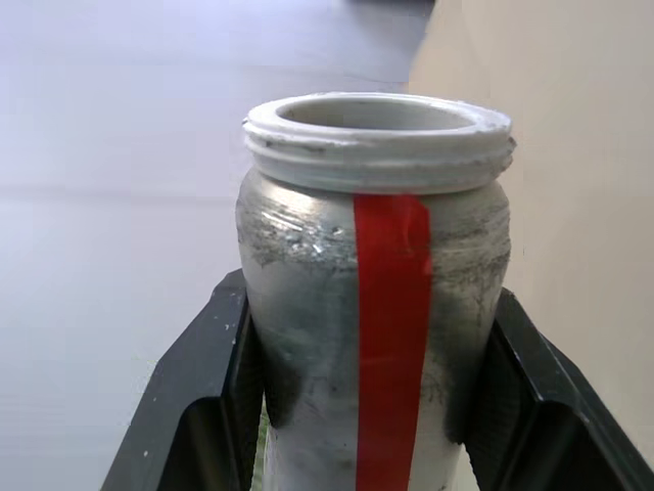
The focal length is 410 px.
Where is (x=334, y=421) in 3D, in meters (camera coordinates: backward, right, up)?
(-0.067, 0.001, -0.029)

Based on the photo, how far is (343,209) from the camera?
56 millimetres

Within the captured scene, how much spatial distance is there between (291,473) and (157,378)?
35mm

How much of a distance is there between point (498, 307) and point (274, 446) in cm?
5.2

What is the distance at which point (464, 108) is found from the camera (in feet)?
0.239

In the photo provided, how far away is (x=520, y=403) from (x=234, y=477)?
47 millimetres

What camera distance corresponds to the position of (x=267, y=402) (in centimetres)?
7.8

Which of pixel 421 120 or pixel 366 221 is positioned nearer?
pixel 366 221

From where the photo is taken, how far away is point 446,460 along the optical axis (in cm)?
7.6

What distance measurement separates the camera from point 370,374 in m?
0.061

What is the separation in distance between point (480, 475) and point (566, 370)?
0.081ft

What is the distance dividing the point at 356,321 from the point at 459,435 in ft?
0.118

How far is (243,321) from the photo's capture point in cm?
6.8

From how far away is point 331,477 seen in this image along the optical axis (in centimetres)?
7.2

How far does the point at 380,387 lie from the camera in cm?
6.2

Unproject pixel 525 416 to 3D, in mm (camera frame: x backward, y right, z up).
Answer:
(-61, 31, -26)

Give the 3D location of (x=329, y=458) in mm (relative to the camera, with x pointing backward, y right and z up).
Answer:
(-70, 1, -37)

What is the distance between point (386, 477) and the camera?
0.230 ft
